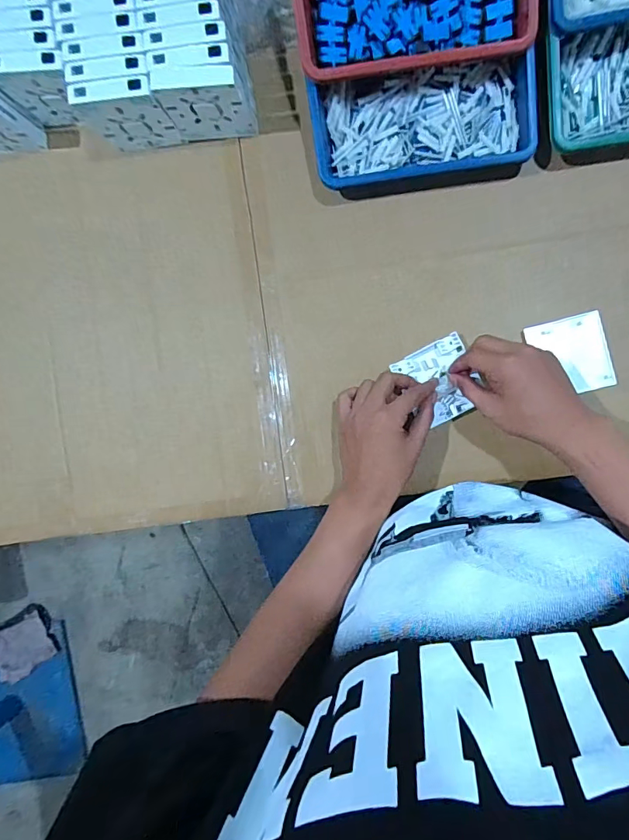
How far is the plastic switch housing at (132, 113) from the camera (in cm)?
51.4
